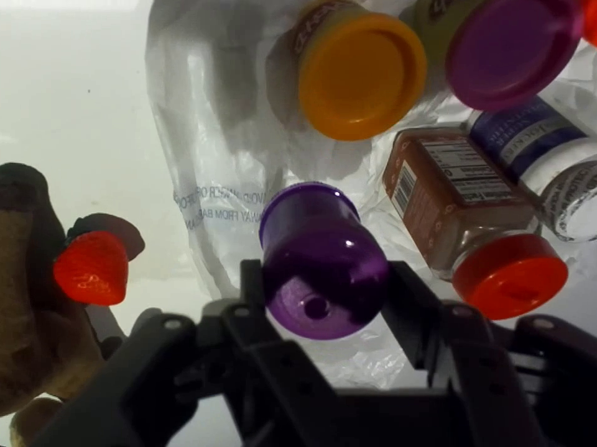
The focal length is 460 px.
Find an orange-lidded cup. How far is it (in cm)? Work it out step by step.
Location: (363, 77)
Edge pixels: (315, 35), (403, 116)
Span in the image = √((403 - 315)² + (116 - 35)²) = 120 px
Physical span ≈ 5.0 cm
Distance from the camera = focal length · physical span / span in the image = 460 · 5.0 / 120 = 19.2 cm
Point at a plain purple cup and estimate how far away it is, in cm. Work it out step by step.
Location: (318, 239)
Edge pixels: (263, 266), (384, 254)
Span in the image = √((384 - 263)² + (266 - 254)²) = 122 px
Physical span ≈ 4.2 cm
Distance from the camera = focal length · physical span / span in the image = 460 · 4.2 / 122 = 15.8 cm
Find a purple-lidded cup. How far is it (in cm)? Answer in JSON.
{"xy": [514, 53], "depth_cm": 18.2}
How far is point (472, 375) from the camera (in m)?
0.092
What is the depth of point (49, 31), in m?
0.205
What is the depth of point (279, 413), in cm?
8.4
